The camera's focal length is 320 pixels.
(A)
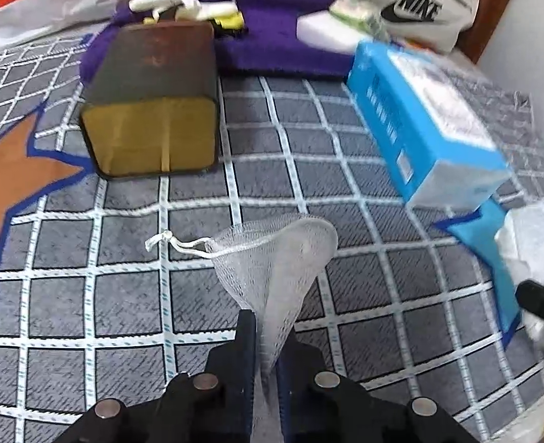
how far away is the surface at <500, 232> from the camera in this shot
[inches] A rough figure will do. ~6 in
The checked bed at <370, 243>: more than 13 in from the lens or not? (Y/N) N
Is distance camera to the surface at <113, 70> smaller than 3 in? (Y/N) N
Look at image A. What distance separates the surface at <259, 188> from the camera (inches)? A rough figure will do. ~8 in
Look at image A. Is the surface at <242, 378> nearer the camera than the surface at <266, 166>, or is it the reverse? the surface at <242, 378>
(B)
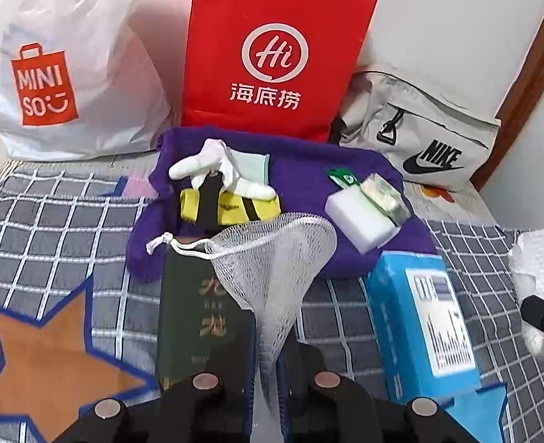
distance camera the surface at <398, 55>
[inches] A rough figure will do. ~20 in
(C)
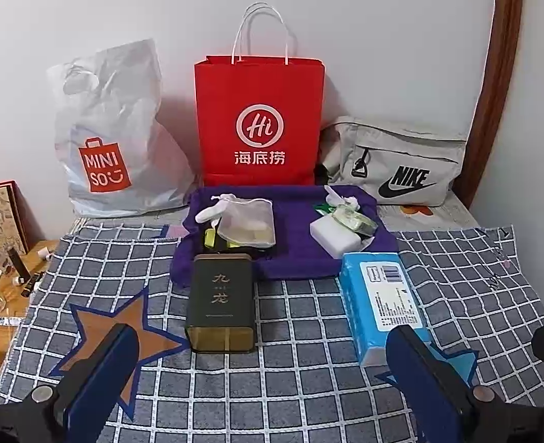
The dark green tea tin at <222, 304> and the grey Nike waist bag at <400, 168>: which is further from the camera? the grey Nike waist bag
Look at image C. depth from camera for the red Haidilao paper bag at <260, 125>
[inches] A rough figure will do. ~22 in
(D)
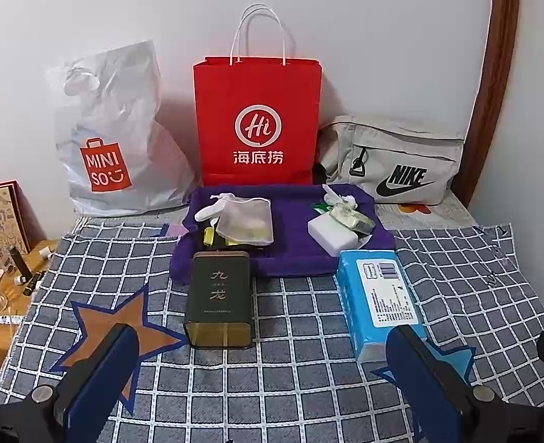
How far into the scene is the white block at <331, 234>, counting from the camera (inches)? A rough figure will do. ~20 in
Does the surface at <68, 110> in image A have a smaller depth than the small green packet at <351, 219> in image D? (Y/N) Y
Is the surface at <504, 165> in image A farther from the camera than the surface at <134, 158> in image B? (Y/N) N
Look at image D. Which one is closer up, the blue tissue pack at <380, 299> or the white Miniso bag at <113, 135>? the blue tissue pack
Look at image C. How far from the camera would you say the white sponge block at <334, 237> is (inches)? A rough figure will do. ~20 in
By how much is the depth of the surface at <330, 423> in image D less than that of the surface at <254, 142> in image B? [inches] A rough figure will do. 5 in
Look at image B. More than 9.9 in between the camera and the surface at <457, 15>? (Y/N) Y
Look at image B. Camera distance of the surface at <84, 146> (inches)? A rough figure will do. ~13 in
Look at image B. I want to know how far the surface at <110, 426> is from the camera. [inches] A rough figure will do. ~2 in
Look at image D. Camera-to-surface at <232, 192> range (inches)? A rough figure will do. ~24 in
